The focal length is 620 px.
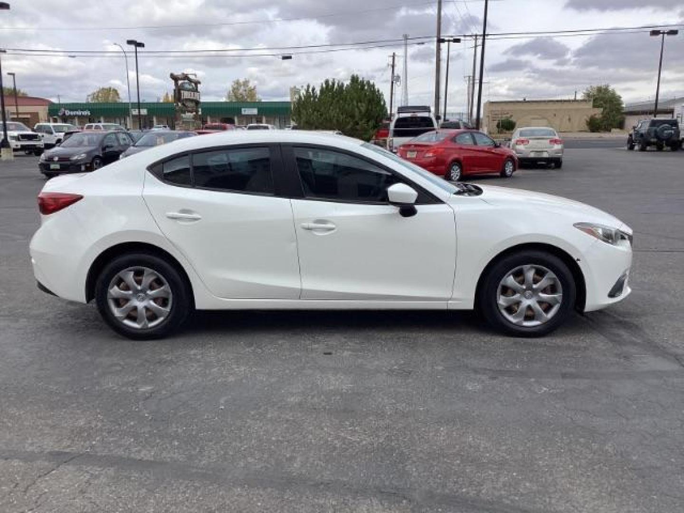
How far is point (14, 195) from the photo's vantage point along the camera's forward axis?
15.8 meters

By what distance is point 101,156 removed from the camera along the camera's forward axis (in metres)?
20.3

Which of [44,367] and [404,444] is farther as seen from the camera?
[44,367]

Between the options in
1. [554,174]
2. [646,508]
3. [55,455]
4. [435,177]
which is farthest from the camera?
[554,174]

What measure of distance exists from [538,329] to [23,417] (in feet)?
11.9

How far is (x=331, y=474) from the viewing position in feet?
10.0

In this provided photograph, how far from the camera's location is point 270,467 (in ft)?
10.3

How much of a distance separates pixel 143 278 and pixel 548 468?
10.6ft

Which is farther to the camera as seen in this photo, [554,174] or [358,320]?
[554,174]

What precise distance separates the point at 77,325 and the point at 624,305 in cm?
496

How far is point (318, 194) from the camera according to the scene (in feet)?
15.7

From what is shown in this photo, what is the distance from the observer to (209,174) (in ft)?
16.0

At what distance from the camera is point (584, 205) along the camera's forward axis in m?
5.37

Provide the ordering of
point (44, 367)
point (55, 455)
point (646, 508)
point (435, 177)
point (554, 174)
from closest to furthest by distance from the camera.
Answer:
1. point (646, 508)
2. point (55, 455)
3. point (44, 367)
4. point (435, 177)
5. point (554, 174)

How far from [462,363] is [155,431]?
213 centimetres

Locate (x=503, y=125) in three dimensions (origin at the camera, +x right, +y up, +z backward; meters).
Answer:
(18.97, 15.35, -73.06)

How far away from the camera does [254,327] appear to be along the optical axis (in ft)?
17.3

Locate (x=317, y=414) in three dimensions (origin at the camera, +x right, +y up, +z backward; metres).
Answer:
(-0.15, -0.93, -3.68)

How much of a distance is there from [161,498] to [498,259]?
3037mm

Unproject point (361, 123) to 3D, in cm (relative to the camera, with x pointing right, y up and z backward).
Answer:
(107, 723, -3391)

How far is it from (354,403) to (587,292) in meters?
2.18

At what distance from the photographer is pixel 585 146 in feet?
144

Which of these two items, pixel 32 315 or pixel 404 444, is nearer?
pixel 404 444
